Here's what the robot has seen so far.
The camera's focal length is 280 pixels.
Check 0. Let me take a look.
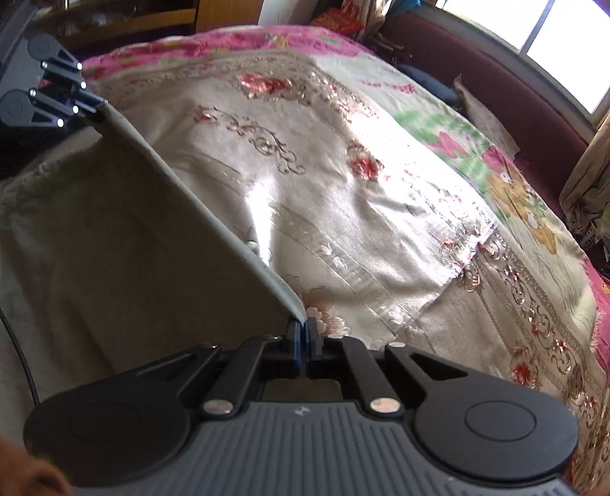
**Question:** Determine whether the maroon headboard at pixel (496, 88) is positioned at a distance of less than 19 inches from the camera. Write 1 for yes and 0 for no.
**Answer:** 0

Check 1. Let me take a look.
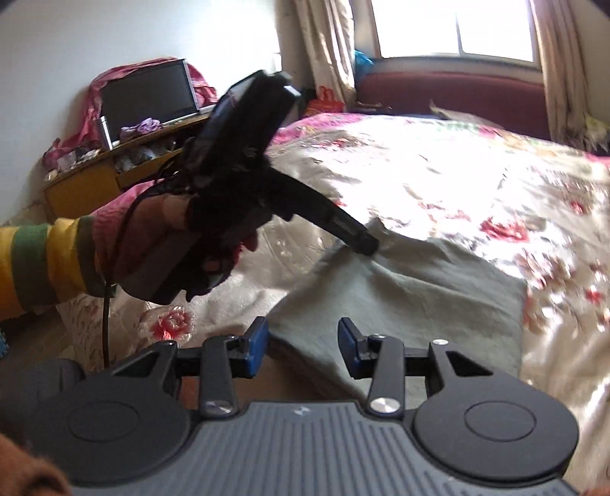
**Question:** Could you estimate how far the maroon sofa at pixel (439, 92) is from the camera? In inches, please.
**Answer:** Somewhere near 65.1 inches.

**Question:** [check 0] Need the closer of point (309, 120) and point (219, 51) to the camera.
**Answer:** The closer one is point (309, 120).

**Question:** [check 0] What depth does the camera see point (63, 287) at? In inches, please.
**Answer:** Estimated at 7.6 inches.

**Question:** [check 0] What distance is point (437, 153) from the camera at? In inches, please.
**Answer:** About 20.8 inches from the camera.

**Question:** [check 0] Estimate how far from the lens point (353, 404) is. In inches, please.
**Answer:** 2.2 inches.

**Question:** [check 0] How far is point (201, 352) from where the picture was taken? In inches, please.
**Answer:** 3.2 inches or so.

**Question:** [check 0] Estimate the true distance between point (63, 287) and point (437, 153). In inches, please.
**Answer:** That's roughly 26.0 inches.

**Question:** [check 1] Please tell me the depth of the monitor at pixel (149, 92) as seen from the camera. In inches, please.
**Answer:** I'd say 52.9 inches.

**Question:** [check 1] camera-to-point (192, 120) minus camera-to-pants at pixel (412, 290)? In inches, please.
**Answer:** by 43.7 inches

